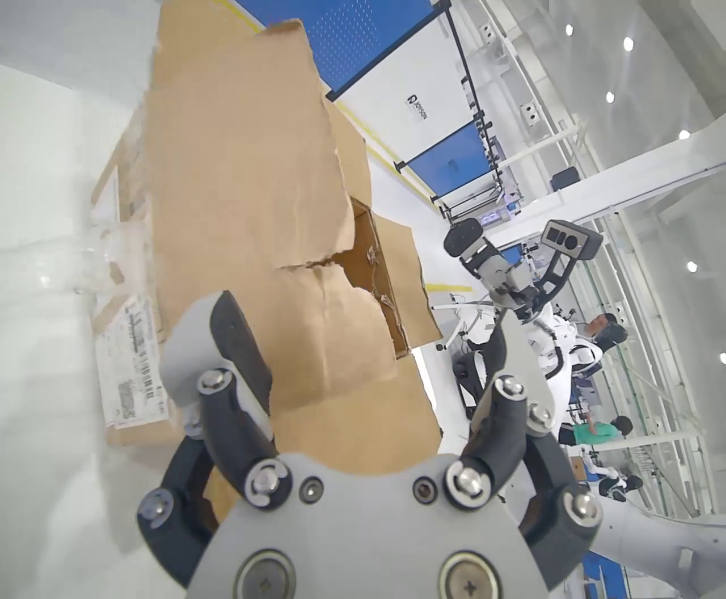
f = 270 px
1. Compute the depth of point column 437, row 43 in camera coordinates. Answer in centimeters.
199.0 cm
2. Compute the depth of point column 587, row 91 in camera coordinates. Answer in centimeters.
625.1 cm
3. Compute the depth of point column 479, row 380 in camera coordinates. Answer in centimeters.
262.9 cm
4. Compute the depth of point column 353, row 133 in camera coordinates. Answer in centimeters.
40.7 cm
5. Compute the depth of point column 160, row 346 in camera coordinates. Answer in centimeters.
15.4 cm
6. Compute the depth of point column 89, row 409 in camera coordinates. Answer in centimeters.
21.6 cm
